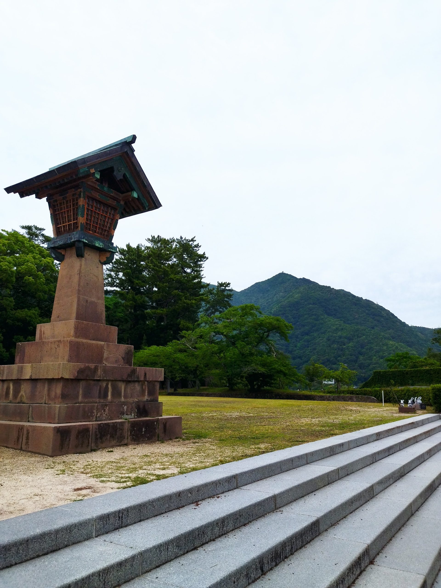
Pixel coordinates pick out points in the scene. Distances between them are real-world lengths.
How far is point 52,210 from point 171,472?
17.7 ft

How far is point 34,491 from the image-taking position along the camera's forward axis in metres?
3.46

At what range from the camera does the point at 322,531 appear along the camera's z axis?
10.8 feet

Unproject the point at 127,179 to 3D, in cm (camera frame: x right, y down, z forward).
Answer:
(-181, -223, 762)

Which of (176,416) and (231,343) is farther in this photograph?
(231,343)

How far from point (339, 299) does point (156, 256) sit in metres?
46.3

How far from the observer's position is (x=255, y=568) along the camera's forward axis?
2.46m

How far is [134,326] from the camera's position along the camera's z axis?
135 ft

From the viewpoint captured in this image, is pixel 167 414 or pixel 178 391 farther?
pixel 178 391

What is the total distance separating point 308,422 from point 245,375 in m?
19.7

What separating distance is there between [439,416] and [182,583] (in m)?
12.9

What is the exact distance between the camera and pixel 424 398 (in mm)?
18781

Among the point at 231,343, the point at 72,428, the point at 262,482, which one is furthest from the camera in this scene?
the point at 231,343

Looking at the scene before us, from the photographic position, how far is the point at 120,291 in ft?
132

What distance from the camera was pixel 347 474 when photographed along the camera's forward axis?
4895 millimetres

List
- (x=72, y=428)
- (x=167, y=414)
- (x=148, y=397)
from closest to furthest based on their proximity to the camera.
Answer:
(x=72, y=428), (x=148, y=397), (x=167, y=414)

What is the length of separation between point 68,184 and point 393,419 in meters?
10.1

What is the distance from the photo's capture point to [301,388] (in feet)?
166

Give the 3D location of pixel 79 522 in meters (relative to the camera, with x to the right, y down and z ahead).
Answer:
(-0.88, 1.43, 2.43)

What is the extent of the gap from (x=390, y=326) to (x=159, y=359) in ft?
170

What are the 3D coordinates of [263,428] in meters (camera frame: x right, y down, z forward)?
(0.94, 2.93, 8.49)

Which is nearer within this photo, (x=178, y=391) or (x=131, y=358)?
(x=131, y=358)

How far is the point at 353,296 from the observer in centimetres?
7962
